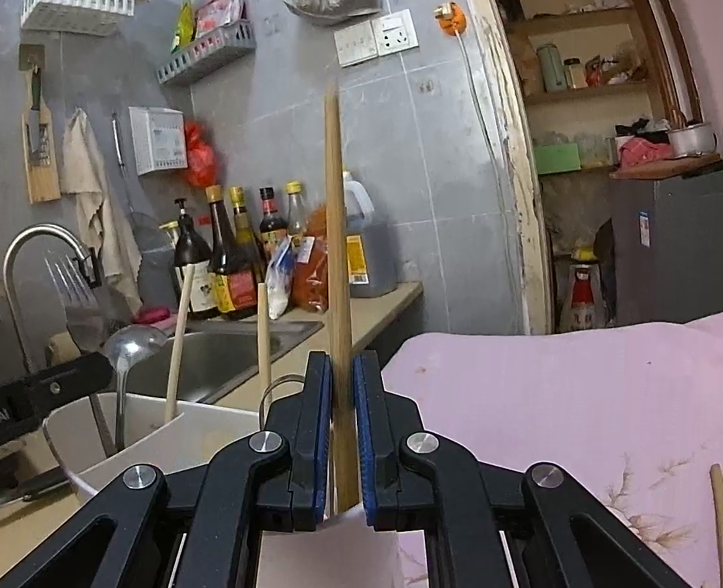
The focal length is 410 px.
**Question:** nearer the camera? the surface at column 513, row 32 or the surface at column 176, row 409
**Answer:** The surface at column 176, row 409

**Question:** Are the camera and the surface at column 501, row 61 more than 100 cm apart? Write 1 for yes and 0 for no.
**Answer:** 0

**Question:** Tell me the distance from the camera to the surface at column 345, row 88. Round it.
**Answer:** 76 cm

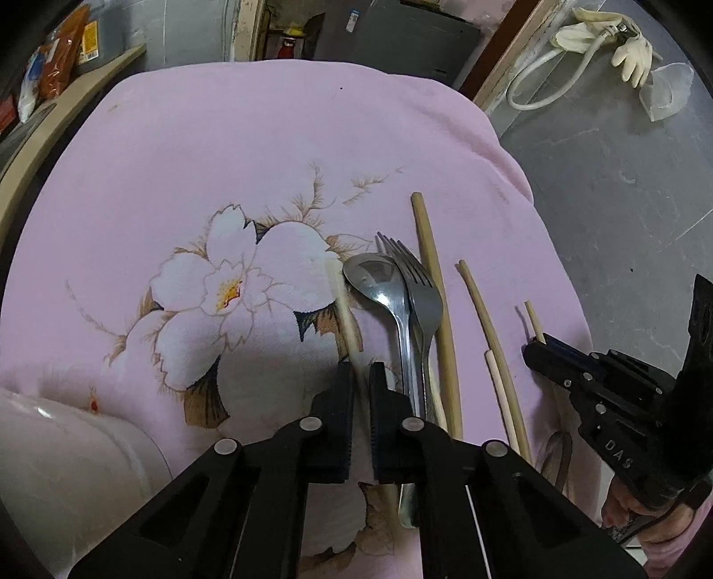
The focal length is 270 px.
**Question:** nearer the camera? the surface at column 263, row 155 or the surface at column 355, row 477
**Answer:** The surface at column 355, row 477

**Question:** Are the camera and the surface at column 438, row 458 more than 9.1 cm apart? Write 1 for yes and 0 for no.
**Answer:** 0

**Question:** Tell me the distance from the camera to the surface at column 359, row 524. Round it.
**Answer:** 9 cm

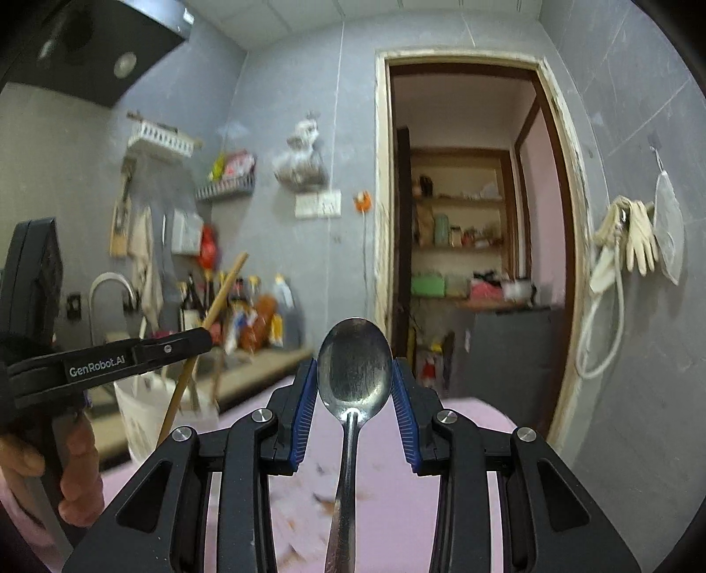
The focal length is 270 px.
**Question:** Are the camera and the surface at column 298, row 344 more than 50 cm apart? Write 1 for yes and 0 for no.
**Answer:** 1

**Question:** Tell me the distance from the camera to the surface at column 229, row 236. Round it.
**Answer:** 104 cm

